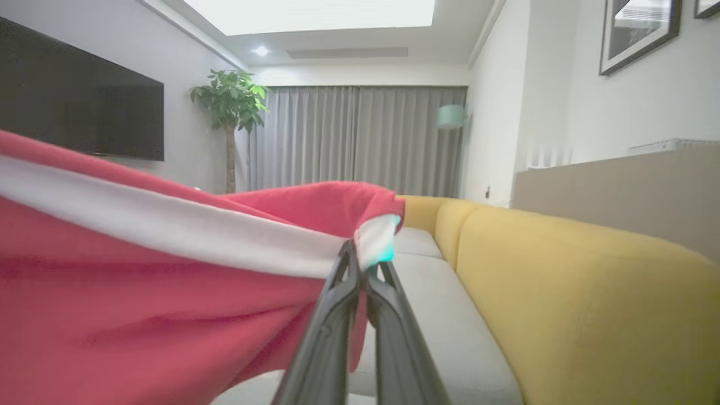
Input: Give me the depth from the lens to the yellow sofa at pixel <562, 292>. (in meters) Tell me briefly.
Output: About 0.56 metres.
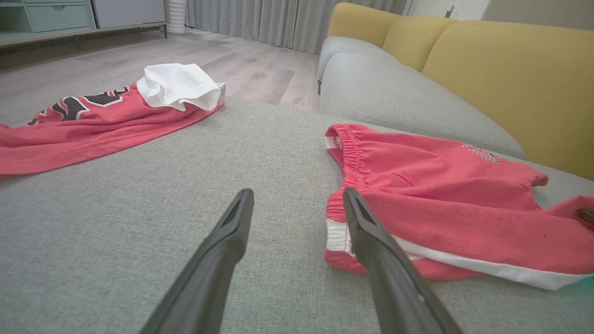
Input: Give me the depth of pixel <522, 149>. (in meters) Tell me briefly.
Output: About 0.63 metres.
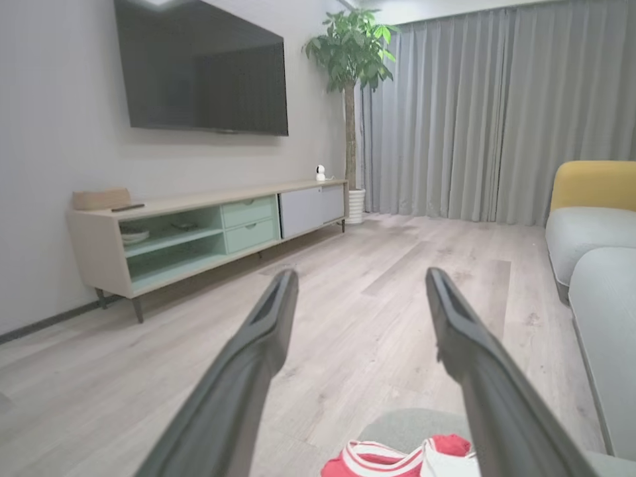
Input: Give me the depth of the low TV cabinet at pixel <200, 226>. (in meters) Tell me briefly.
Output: About 1.96 metres.
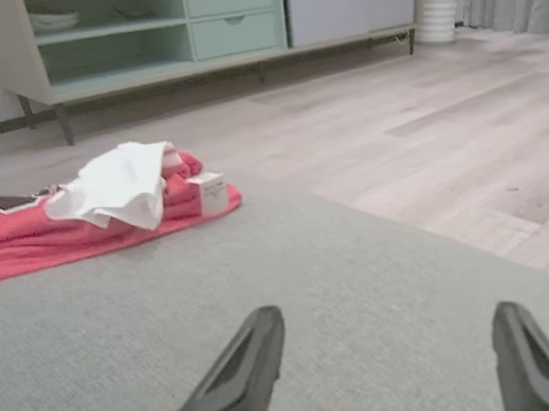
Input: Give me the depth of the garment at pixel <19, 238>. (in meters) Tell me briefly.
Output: About 0.42 metres.
